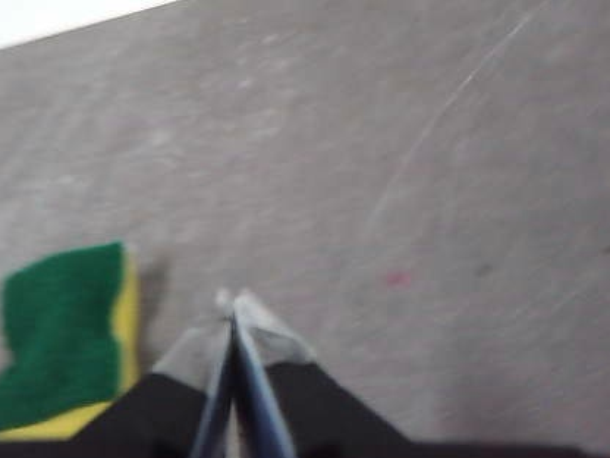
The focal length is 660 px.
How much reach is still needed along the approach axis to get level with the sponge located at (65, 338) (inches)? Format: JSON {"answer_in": 5.2}
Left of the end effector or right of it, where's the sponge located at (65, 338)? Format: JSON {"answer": "left"}
